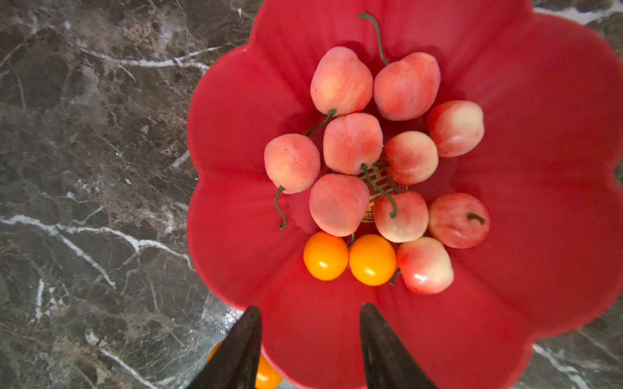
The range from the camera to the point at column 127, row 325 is 21 centimeters.
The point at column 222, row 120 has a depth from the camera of 15 centimeters.
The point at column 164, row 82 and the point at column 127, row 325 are 22 centimeters apart.
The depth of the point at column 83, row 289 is 22 centimeters.
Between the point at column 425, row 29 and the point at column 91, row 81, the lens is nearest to the point at column 425, row 29.
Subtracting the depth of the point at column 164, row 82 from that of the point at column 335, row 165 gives -6 centimeters.
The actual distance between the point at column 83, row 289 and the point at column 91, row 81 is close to 20 centimeters.
